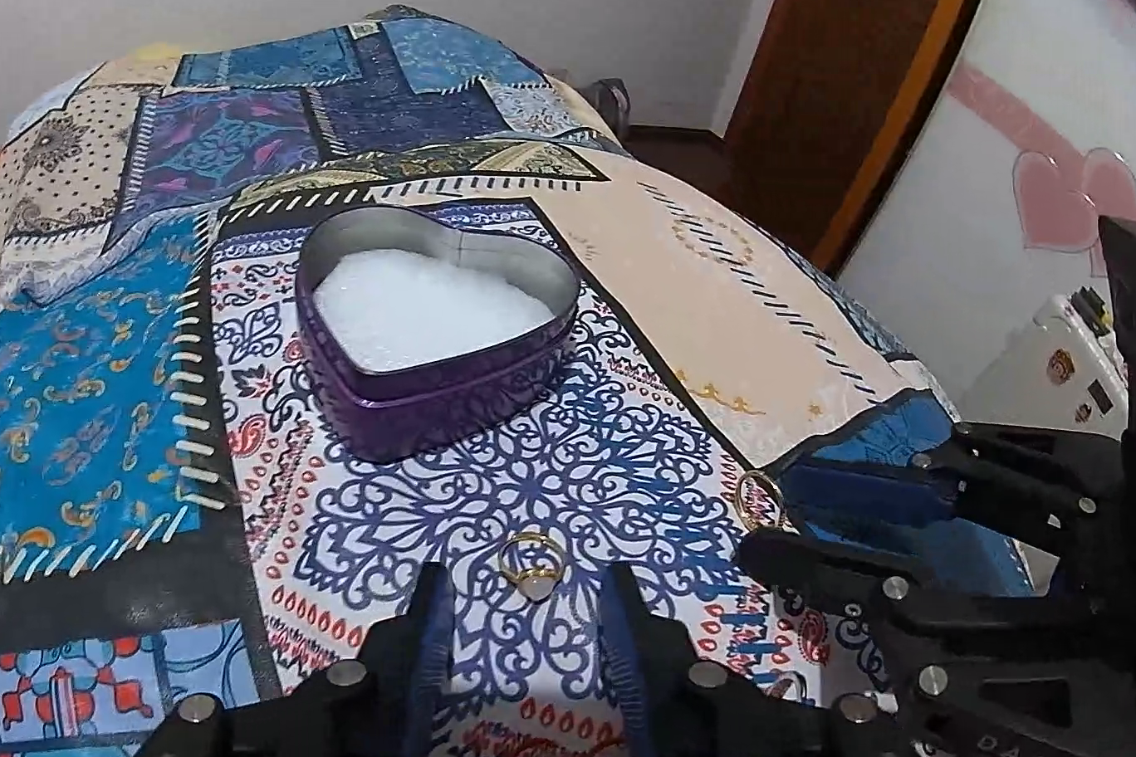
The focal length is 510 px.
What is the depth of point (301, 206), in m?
0.22
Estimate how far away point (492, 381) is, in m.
0.15
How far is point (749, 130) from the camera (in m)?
1.63
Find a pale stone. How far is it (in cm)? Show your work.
Position in the image: (532, 567)
Opposite edges: (508, 541), (557, 584)
Apparent size = sqrt((557 - 508)^2 + (584 - 541)^2) = 65 px
True size: about 1.8 cm
Depth = focal length * true size / apparent size = 510 * 1.8 / 65 = 14.1 cm
